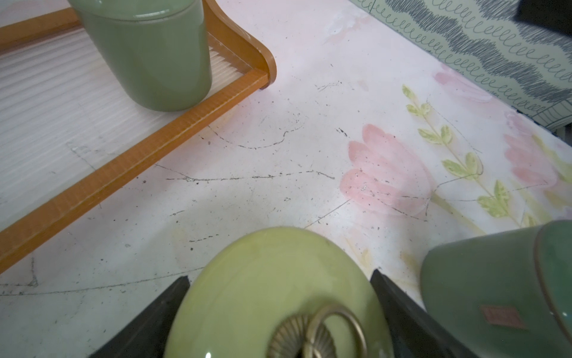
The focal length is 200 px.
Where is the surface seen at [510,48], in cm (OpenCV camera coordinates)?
(37.6, -19.4, 33.0)

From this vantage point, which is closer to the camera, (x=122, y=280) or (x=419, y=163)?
(x=122, y=280)

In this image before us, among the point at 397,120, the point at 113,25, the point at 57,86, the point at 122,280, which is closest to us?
the point at 113,25

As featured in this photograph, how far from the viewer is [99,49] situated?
0.131 metres

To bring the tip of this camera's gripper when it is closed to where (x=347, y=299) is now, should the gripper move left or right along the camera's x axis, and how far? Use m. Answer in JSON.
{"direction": "right", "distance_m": 0.023}

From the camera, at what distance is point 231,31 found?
205mm

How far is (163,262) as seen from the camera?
0.146 m

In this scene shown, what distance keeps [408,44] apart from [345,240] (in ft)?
1.103

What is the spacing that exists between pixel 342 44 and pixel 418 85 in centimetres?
12.3

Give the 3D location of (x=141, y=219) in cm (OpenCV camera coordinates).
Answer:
(-10.9, 3.3, 15.5)

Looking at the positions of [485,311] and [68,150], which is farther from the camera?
[68,150]

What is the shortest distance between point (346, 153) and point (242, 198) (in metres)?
0.119

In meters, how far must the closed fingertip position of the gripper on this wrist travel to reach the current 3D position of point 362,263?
0.104

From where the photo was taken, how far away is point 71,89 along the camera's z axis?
0.188 metres

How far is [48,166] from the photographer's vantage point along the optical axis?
157 mm

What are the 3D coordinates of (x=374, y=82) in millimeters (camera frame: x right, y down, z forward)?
(127, -117, 274)

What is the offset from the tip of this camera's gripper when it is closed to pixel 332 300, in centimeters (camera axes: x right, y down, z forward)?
(1.7, -0.9, -2.6)

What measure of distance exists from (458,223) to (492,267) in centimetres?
9.0

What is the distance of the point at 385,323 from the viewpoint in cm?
7.5

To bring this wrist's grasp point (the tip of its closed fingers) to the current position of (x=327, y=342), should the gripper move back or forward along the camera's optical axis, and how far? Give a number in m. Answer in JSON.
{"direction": "back", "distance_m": 0.033}

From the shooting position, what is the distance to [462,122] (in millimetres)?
272

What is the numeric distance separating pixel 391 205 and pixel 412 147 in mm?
84

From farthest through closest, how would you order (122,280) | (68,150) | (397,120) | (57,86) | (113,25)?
(397,120), (57,86), (68,150), (122,280), (113,25)

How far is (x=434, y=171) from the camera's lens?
228 millimetres

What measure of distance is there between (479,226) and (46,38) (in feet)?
1.516

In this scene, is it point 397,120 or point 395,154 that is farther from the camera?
point 397,120

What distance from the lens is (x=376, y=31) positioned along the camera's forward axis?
0.330 metres
